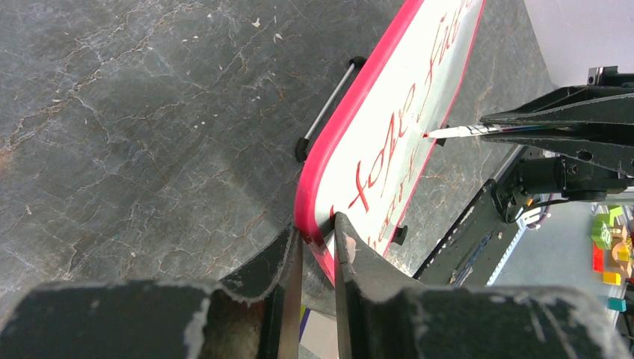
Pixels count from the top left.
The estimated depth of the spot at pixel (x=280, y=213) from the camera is 32.2 centimeters.
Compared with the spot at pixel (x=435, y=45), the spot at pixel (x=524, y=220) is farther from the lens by 38.1 centimeters.
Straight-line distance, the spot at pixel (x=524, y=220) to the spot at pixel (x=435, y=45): 50.8 centimeters.
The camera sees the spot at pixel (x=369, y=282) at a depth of 7.5 centimeters.
